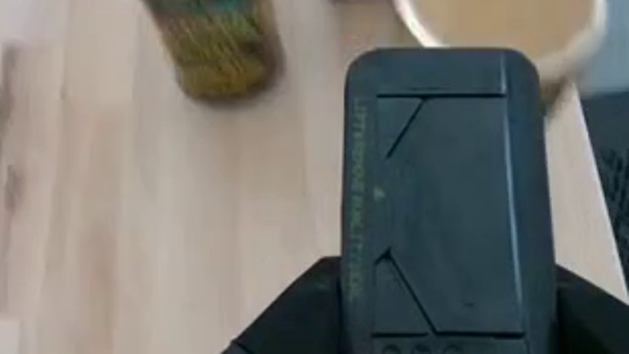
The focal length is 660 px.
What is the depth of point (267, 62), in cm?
27.5
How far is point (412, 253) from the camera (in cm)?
9.1
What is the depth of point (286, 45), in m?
0.300
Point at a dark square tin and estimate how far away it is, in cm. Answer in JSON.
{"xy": [448, 237], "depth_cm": 9.2}
